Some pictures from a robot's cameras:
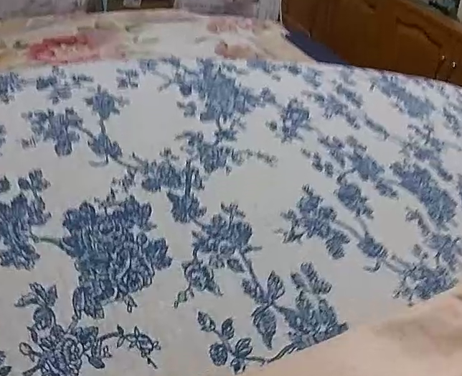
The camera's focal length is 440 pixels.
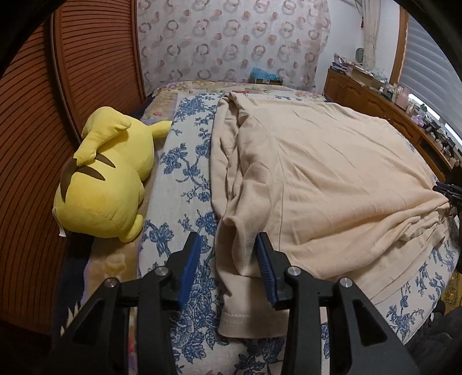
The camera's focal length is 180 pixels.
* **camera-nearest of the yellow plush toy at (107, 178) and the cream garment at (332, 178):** The cream garment.
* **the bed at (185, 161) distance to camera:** 191 millimeters.
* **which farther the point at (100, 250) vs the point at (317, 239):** The point at (100, 250).
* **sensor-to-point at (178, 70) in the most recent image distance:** 1616 millimeters.
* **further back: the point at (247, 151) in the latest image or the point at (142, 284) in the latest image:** The point at (247, 151) in the latest image.
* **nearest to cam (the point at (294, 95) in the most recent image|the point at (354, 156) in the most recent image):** The point at (354, 156) in the most recent image.
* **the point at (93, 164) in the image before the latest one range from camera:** 238 millimeters.
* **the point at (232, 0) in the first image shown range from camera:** 2211 millimeters.
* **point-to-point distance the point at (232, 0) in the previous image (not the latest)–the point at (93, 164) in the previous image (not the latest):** 2211 millimeters.
